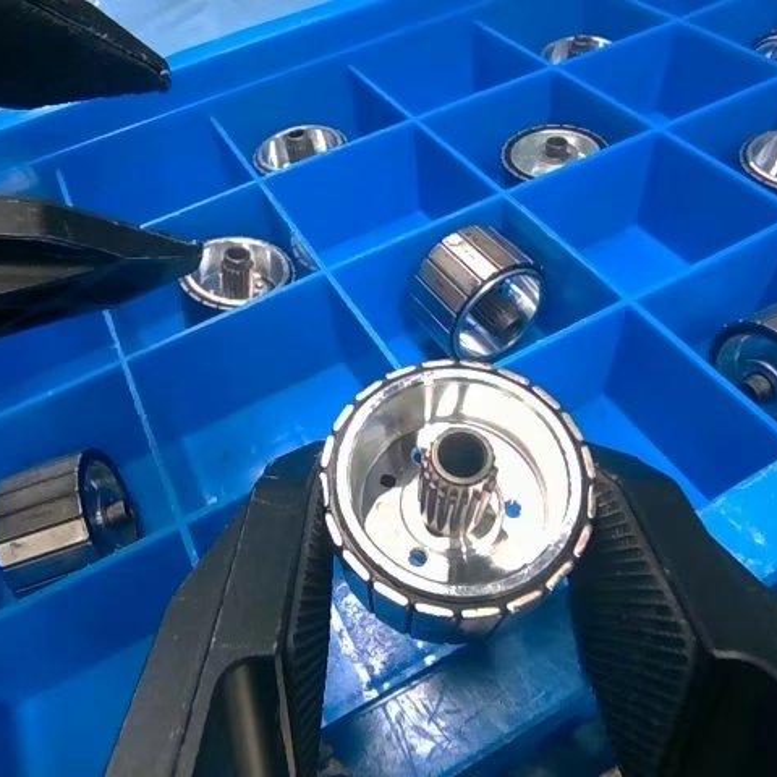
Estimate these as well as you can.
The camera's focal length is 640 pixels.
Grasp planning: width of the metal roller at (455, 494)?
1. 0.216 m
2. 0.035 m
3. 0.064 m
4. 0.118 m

2. 0.035 m

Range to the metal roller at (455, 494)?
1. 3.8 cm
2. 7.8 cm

2. 7.8 cm

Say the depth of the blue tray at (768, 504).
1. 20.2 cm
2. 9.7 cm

2. 9.7 cm

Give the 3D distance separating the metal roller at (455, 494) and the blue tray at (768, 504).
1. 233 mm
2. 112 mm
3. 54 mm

3. 54 mm

